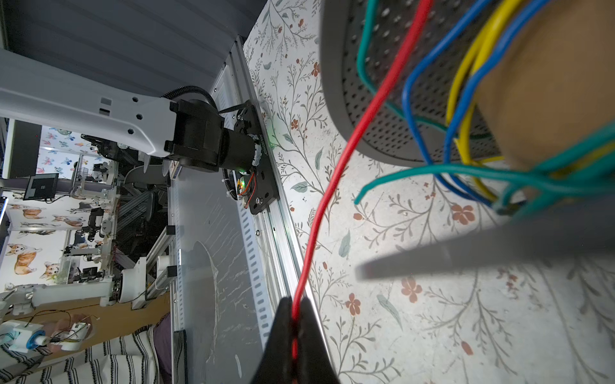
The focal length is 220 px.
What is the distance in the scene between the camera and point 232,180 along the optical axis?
44.9 cm

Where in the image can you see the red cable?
(332, 179)

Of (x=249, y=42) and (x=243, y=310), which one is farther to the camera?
(x=249, y=42)

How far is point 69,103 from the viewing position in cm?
20.6

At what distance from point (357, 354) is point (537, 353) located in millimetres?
136

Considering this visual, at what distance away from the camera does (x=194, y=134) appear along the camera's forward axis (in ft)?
0.94

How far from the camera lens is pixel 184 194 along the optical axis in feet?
2.16

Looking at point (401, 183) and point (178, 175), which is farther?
point (178, 175)

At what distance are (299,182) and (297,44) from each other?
0.21 metres

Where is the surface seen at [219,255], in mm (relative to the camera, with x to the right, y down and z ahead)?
(-161, 133, 452)

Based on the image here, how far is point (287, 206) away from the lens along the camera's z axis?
322mm

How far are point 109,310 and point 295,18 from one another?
1.16 m

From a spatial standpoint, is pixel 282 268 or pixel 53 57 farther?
pixel 53 57

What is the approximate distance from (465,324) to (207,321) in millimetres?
467

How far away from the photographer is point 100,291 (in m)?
0.74

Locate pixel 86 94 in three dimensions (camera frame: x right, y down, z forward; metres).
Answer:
(-0.209, -0.087, 0.215)

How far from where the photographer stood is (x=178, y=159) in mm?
294

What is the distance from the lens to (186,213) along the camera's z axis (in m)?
0.63
